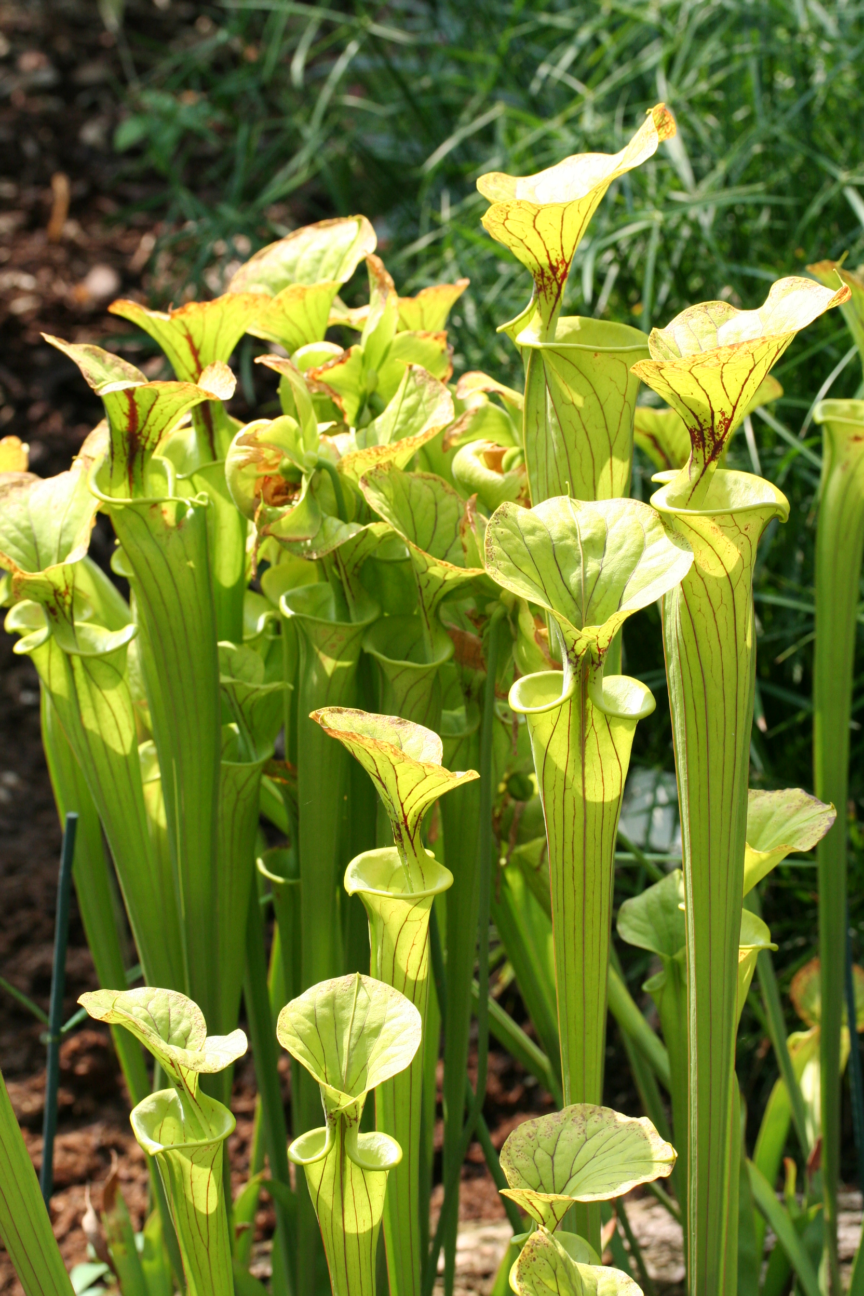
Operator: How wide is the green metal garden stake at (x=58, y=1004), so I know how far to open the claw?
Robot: 0.8 centimeters
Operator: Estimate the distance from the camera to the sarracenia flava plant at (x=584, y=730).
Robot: 77.4 centimeters
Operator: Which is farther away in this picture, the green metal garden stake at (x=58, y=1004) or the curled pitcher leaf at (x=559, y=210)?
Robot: The green metal garden stake
